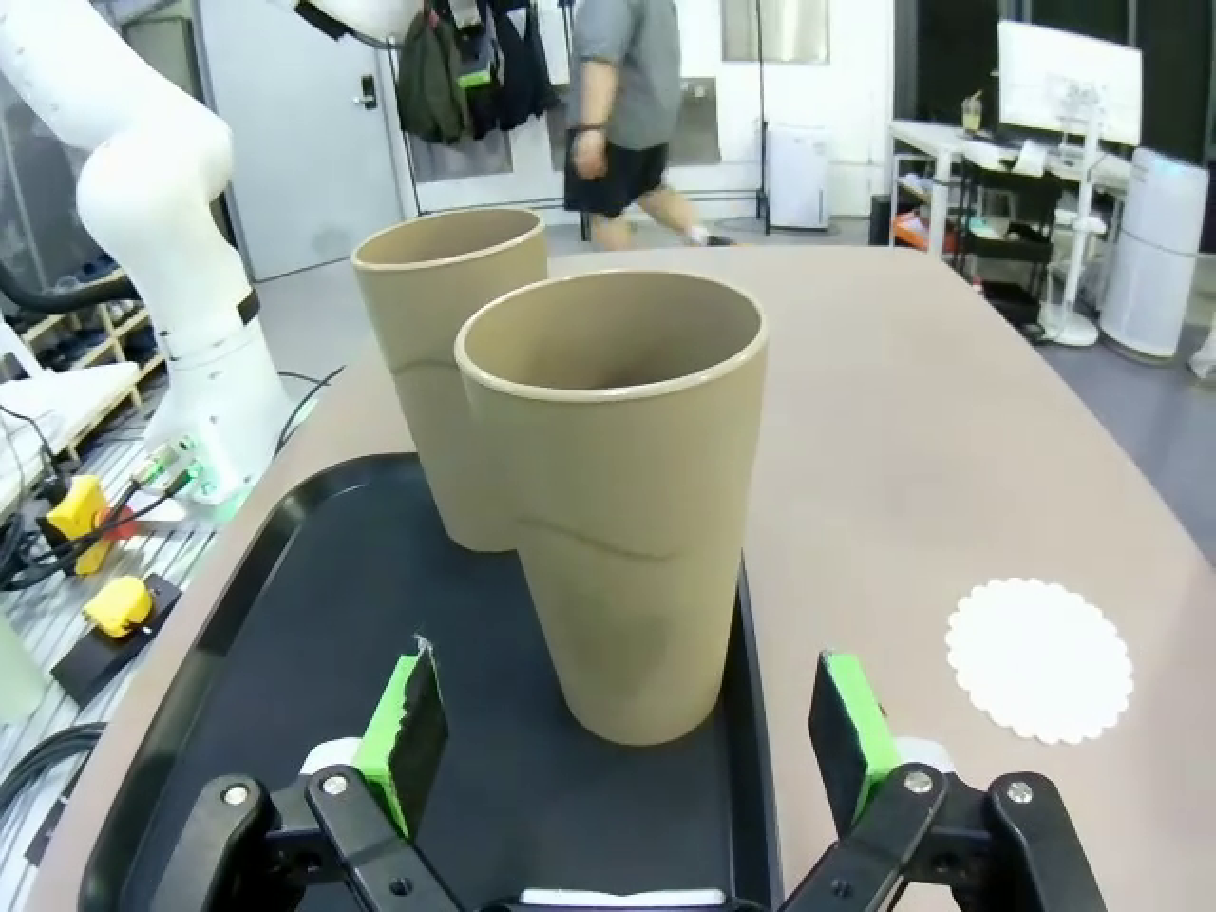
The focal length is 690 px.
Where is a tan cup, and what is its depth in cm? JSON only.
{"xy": [643, 464], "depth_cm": 16.3}
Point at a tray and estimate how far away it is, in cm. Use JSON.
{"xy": [352, 570], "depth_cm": 34.5}
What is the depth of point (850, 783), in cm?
10.3
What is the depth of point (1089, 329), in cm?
232.2
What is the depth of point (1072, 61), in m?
1.818
